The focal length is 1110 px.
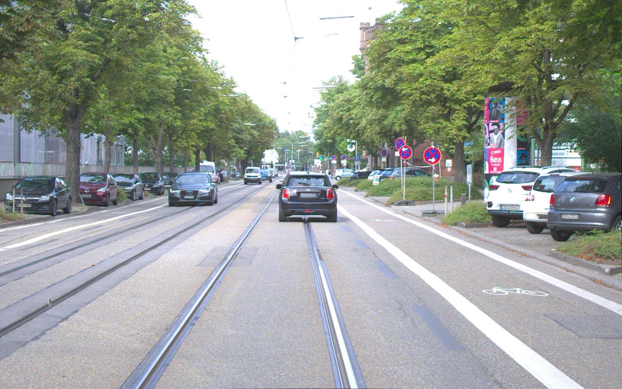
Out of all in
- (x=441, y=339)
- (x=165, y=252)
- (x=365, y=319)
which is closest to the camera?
(x=441, y=339)

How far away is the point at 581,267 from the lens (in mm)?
17466

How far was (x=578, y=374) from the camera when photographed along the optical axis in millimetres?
8456

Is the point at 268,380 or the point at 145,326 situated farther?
the point at 145,326

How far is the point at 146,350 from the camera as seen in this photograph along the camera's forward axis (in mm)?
9235

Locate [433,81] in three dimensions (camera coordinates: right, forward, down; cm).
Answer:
(552, 4913, -478)

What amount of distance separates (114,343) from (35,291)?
4.39m

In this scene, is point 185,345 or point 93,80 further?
point 93,80

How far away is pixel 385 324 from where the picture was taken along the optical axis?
10948 mm

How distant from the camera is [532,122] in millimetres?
36613

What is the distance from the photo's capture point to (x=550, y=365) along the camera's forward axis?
8815 mm

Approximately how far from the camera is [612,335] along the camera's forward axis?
1054cm

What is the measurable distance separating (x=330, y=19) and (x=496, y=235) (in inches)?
1119

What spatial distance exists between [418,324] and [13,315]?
4.16 metres

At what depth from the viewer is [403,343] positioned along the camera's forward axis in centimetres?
977

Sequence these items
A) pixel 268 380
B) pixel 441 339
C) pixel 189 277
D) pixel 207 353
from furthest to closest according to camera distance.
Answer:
pixel 189 277 > pixel 441 339 > pixel 207 353 > pixel 268 380

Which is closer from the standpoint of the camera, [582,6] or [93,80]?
[582,6]

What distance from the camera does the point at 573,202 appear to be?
23.0 meters

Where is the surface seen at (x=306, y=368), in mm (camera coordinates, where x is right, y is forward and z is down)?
(-19, 8448, 1341)

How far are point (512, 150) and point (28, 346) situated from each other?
28.8 meters

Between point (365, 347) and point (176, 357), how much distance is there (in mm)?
1630

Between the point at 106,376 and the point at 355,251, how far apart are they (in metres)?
12.6

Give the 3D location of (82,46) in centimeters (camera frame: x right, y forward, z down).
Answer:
(-807, 3955, -508)
